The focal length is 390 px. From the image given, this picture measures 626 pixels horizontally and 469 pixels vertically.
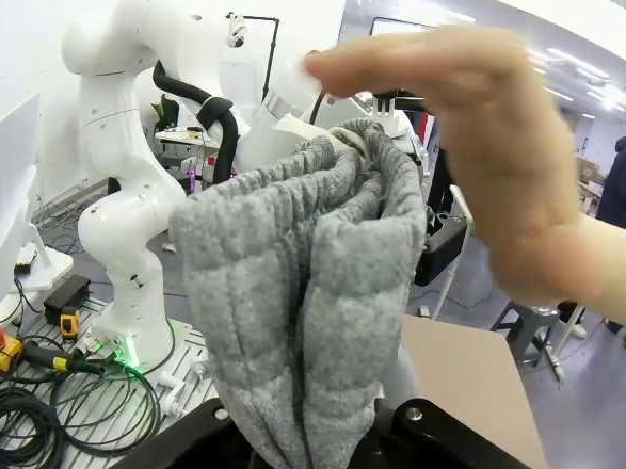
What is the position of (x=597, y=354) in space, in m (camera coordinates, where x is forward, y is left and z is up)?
(2.271, -2.170, -0.897)

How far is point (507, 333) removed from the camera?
2.35 m

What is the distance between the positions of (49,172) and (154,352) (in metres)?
2.65

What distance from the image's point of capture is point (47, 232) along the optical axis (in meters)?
2.60

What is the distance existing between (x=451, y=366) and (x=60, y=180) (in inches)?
127.65

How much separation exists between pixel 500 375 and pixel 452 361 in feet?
0.38

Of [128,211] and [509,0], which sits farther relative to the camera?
[509,0]

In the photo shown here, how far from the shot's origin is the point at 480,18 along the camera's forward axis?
13.714 ft

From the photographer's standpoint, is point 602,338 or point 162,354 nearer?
point 162,354

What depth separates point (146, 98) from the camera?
3.41 metres

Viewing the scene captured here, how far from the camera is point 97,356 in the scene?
2.331 ft

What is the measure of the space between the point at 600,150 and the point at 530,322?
5.61 m

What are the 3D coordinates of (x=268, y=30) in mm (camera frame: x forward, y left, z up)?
(2312, 301, 1357)

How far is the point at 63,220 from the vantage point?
2827 millimetres

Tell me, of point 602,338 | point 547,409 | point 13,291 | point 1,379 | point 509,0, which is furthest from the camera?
point 509,0

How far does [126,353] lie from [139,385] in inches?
2.88

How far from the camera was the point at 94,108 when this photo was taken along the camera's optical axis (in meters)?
0.62

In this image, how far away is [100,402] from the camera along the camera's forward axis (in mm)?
651

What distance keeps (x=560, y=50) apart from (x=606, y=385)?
14.291 ft

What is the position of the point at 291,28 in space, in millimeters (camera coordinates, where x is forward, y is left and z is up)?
(3673, 232, 2175)

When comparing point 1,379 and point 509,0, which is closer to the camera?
point 1,379

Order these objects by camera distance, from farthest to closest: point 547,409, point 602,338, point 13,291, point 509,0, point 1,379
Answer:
point 509,0
point 602,338
point 547,409
point 13,291
point 1,379

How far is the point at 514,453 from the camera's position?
1.767ft
